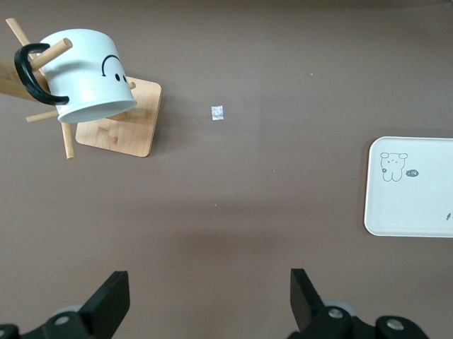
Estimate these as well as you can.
Q: If the hand sits mid-frame, which side of it, left or right, has more room to spare because of the mug?
A: right
Q: If the robot shifts sideways to the camera's right, does it go toward or away from the mug?
A: away from
